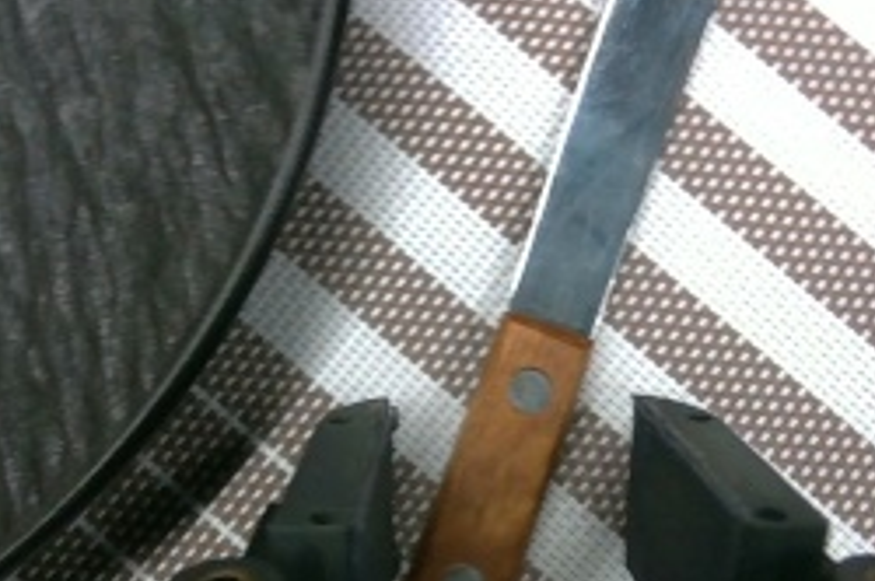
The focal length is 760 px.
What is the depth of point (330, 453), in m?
0.09
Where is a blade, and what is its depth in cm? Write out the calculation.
Position in the image: (579, 260)
Opposite edges: (569, 134), (652, 162)
Span in pixels = √((652 − 569)² + (162 − 134)²) = 88 px
Actual span ≈ 1.3 cm
Distance = focal length × actual span ÷ span in pixels = 760 × 1.3 ÷ 88 = 11.2 cm
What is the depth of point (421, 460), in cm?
11.6
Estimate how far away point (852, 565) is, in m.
0.07
